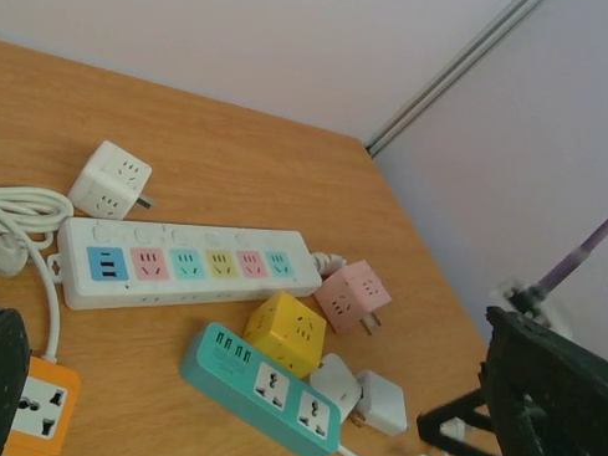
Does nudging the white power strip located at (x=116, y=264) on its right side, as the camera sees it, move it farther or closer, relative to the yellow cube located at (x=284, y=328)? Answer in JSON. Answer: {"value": "farther"}
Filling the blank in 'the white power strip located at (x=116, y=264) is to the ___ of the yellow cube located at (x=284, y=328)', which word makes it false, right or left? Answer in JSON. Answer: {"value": "right"}
